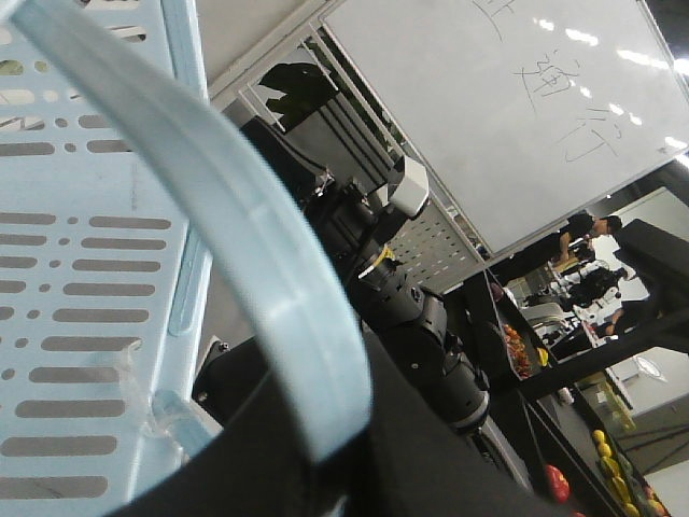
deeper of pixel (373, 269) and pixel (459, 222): pixel (459, 222)
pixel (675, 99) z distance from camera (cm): 165.4
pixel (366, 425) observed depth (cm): 8.1
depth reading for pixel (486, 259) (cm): 211.9
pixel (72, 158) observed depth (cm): 30.1
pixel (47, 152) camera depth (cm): 29.7
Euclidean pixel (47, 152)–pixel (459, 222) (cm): 186.6
